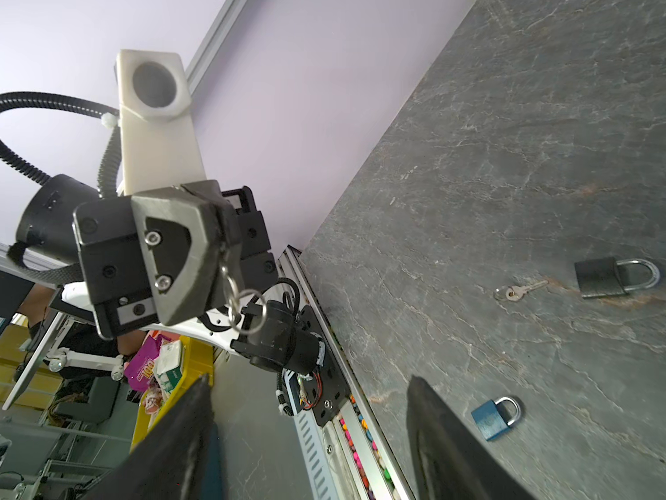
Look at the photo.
If someone blew on the blue padlock from the side facing the middle of the photo, which way would it drift in the image, left or right? Answer: Right
Sweeping upward from the bottom border of the picture, would the silver key @ (512, 293) be reached before the blue padlock? Answer: No
Laying a cloth over one half of the frame, left or right, which half leaves the blue padlock covered? Answer: Right
Suppose the photo is turned upside down. Does the blue padlock end up nearer the bottom than the silver key @ (512, 293)? Answer: No
